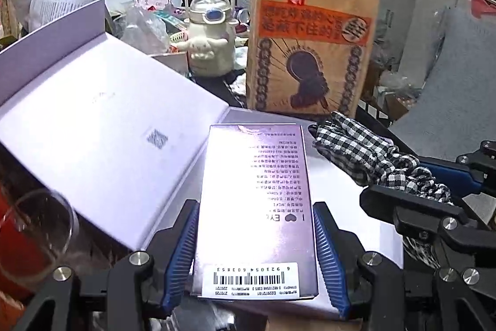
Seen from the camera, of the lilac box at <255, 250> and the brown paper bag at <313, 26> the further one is the brown paper bag.
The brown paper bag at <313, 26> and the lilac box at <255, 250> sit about 26 cm from each other.
